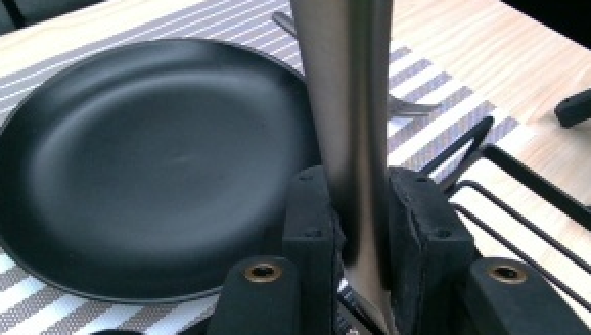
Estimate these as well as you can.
* **measured depth of the plate at 144,168:** 11.5 inches
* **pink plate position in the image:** Not in view
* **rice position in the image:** Rice not found
